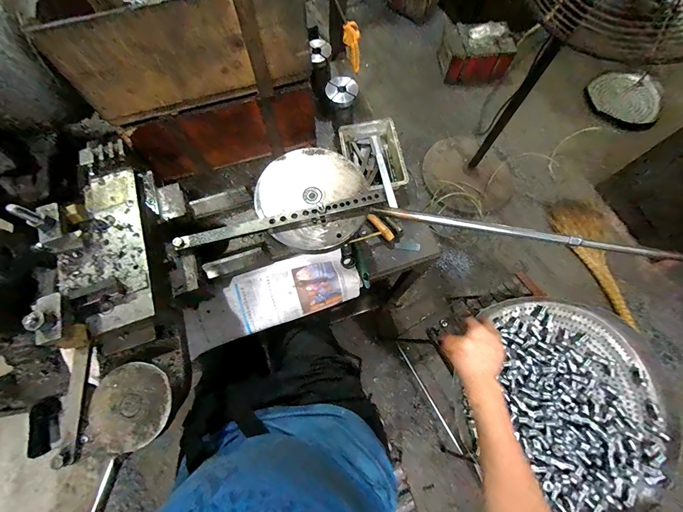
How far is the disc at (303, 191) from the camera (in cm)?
49.3
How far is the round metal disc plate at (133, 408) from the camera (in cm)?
36.3
